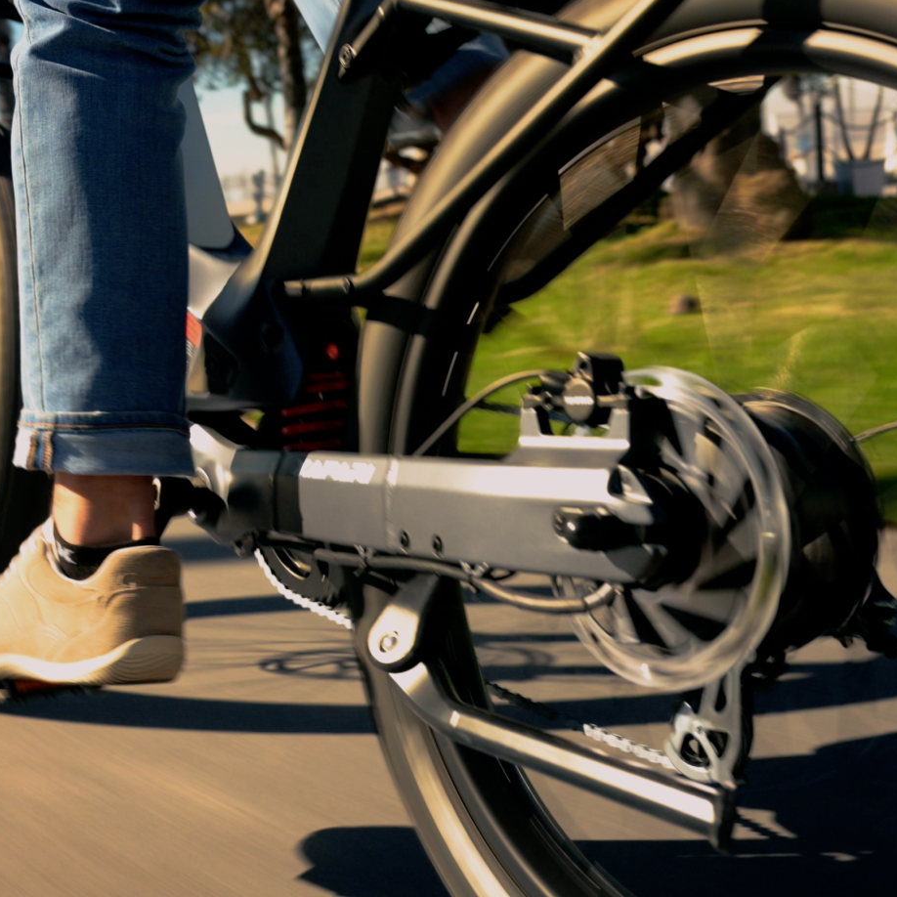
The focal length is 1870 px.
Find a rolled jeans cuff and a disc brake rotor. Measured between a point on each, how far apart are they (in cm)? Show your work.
Rolled jeans cuff: pixel (105, 444), depth: about 155.0 cm
Disc brake rotor: pixel (726, 564), depth: about 128.7 cm
Difference across the image: about 47.4 cm
Depth difference = 155.0 - 128.7 = 26.3 cm
Straight-line distance = sqrt(difference across the image^2 + depth difference^2) = sqrt(47.4^2 + 26.3^2) = 54.2 cm
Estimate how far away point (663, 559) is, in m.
1.292
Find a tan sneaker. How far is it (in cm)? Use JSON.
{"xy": [71, 621], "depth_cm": 159.1}
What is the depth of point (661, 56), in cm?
128.9
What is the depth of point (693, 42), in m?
1.272
